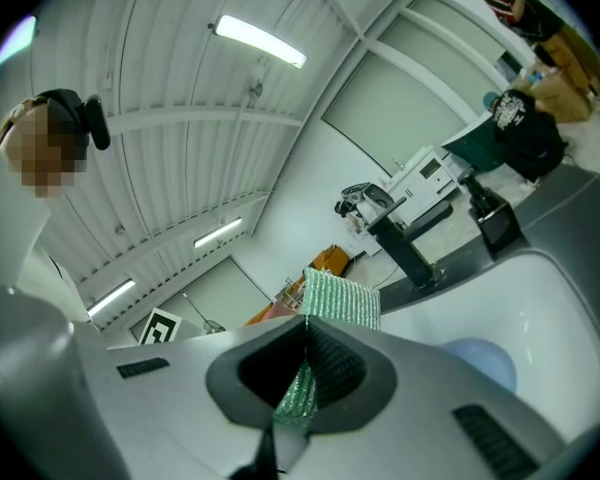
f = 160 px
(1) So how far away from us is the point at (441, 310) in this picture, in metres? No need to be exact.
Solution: 0.22
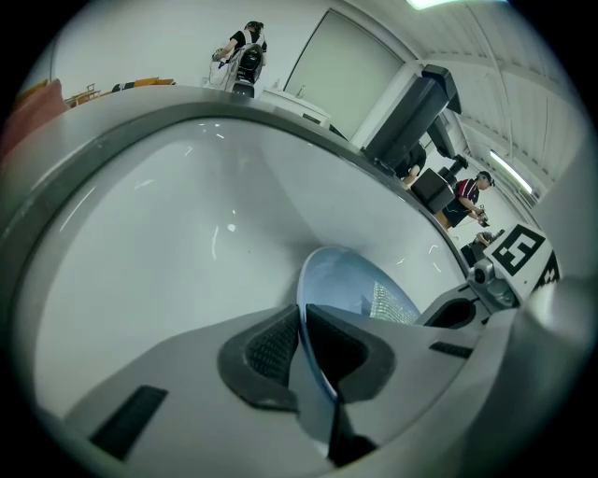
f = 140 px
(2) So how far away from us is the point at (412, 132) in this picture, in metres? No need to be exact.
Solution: 0.13
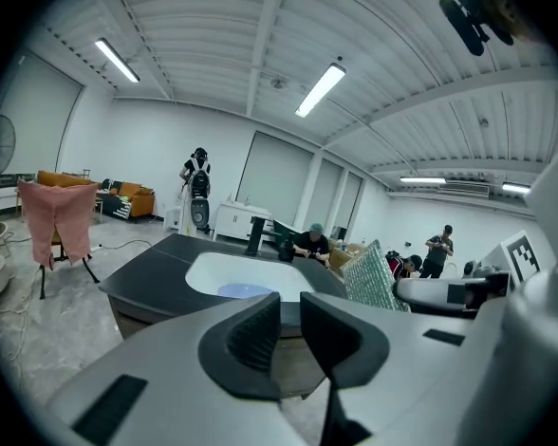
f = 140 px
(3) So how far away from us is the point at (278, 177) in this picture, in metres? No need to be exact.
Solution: 3.37
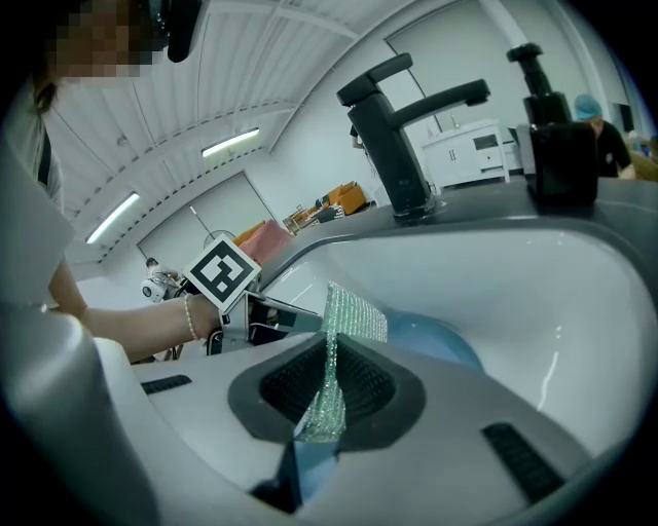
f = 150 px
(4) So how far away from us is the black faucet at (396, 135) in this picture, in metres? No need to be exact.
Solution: 0.14
